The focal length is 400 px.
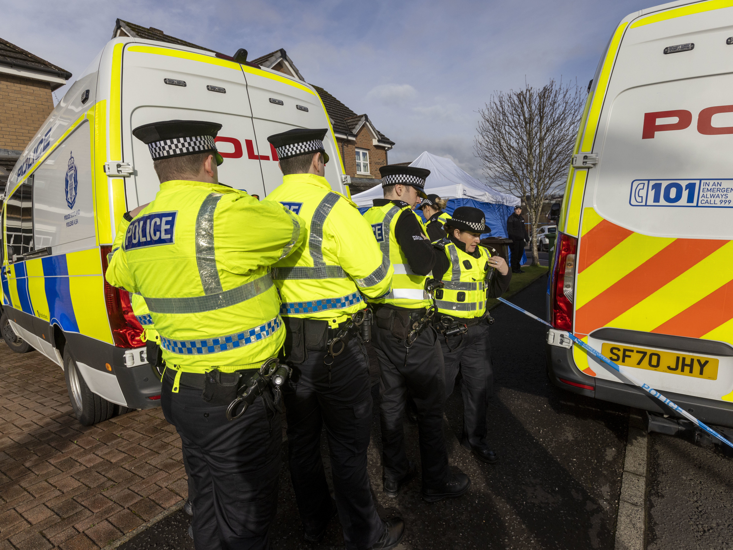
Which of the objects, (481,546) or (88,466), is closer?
(481,546)

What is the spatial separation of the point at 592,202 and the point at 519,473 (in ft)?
5.91

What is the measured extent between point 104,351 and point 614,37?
12.5 feet

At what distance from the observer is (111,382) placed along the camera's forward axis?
2.71m

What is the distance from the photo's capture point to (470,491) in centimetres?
247

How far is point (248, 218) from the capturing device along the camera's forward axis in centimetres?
145

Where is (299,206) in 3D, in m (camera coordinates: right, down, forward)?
(-0.31, -0.31, 1.82)

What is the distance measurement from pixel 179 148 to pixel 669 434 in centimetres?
350

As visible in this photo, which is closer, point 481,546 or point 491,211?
point 481,546

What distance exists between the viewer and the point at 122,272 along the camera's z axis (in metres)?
1.80

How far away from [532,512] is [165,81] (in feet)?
11.5

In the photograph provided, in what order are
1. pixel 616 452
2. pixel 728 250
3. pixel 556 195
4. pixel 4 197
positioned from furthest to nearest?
pixel 556 195, pixel 4 197, pixel 616 452, pixel 728 250

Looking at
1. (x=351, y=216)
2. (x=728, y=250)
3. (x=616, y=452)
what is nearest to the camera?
(x=351, y=216)

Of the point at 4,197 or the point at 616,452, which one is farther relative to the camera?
the point at 4,197

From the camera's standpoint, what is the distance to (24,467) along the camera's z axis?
9.82ft

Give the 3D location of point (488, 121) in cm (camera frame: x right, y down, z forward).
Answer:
(440, -553, 1440)

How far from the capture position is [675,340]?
2.33m

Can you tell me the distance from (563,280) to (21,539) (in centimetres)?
361

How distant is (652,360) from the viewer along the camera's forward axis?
242 centimetres

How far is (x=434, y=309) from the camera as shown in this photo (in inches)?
95.3

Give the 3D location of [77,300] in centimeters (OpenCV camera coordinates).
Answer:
(-210, 18, 291)

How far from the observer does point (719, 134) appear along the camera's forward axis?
7.02 ft

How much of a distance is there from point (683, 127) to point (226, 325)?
260cm
